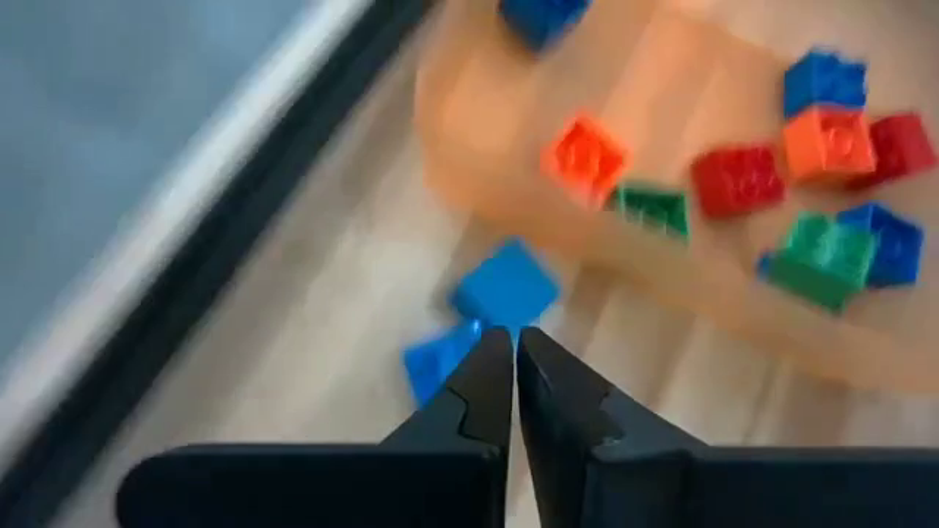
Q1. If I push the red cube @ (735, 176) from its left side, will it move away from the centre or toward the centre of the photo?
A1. Away from the centre

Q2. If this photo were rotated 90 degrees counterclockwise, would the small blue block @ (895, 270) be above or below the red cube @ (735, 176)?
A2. Above

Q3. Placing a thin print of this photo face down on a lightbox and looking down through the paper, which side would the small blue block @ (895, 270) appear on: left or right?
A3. Left

